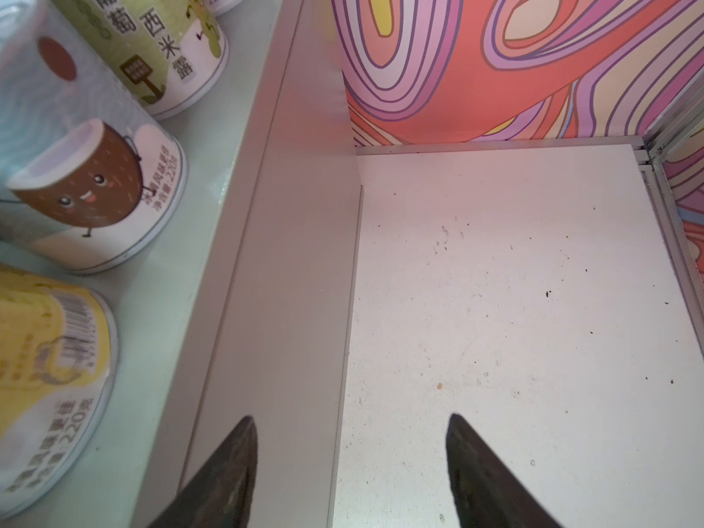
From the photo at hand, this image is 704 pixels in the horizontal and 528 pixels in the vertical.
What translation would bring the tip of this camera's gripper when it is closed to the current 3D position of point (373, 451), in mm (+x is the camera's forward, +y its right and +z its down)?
(293, 31, 179)

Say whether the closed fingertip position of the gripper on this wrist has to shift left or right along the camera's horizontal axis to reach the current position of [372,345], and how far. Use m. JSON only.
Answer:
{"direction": "right", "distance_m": 0.032}

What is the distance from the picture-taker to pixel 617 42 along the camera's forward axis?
0.41 m

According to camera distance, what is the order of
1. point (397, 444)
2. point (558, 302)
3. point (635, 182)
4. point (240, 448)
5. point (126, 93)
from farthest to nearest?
point (635, 182)
point (558, 302)
point (397, 444)
point (126, 93)
point (240, 448)

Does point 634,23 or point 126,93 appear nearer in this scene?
point 126,93

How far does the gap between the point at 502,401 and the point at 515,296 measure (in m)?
0.14

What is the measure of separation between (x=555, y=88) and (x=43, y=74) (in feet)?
1.99

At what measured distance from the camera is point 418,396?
404 mm

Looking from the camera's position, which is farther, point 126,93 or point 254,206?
point 254,206

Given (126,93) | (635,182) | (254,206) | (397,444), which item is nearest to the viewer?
(126,93)

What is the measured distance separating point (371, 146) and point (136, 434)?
582 mm

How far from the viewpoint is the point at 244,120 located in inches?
5.57

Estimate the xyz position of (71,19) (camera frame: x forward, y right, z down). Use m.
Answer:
(0.110, -0.107, -0.087)

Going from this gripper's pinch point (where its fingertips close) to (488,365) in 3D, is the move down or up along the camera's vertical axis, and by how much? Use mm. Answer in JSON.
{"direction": "down", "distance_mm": 80}

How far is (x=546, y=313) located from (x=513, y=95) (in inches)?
13.05

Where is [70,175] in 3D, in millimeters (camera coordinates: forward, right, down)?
(91, -89, -26)

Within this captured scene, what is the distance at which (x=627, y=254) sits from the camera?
1.431ft

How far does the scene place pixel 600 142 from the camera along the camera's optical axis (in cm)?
52.0

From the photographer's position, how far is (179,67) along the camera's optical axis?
0.455ft

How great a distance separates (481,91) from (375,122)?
0.18 m

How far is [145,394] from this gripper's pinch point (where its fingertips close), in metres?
0.07

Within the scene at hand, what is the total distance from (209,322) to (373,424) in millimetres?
346

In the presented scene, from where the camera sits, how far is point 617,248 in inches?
17.35

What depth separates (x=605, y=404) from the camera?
0.37 meters

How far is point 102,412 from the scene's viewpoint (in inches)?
3.87

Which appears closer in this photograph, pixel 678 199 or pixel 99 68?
pixel 99 68

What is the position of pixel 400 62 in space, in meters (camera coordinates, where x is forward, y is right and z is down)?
(0.463, 0.075, -0.296)
